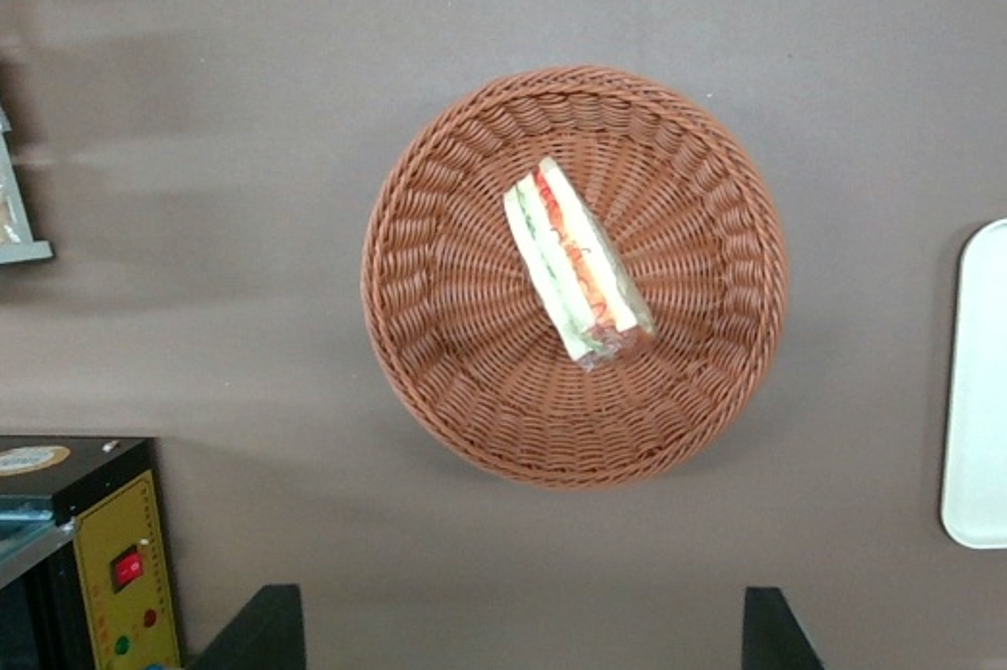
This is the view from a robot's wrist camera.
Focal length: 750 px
The physical width of the basket comes out to 29 centimeters.
The photo places the basket at a depth of 57 centimeters.
